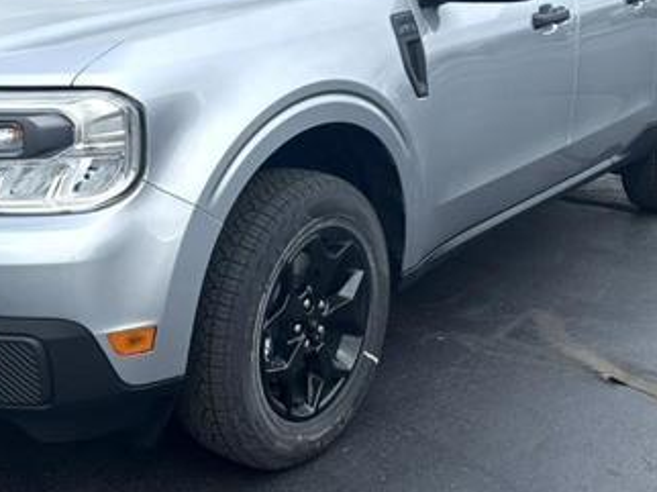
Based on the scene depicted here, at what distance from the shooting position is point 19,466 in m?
3.14

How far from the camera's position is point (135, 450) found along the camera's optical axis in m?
3.14

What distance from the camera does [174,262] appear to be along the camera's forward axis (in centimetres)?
256

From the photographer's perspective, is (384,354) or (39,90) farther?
(384,354)

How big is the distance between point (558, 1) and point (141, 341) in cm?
246

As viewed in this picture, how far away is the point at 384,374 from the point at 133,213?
1.64 meters

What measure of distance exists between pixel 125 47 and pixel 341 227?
2.94ft

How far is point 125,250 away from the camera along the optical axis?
2457mm

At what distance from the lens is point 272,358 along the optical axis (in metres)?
3.07

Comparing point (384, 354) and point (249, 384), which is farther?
point (384, 354)

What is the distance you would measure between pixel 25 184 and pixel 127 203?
24cm

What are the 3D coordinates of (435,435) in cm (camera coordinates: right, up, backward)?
(32, -57, -348)

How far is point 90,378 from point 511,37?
211 cm

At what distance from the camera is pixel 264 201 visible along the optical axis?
291cm

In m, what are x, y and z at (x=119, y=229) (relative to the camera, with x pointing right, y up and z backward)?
(-0.46, 0.04, -2.45)

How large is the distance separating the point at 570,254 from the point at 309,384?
8.14 feet

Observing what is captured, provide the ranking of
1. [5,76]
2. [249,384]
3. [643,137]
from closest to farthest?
[5,76] → [249,384] → [643,137]

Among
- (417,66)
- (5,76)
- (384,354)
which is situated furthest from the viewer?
(384,354)

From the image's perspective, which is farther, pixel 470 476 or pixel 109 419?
pixel 470 476

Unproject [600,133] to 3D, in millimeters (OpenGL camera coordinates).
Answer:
(1149, 481, -4856)

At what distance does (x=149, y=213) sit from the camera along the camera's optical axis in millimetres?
2501

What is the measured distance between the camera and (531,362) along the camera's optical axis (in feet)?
13.4

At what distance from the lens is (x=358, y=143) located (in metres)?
3.32
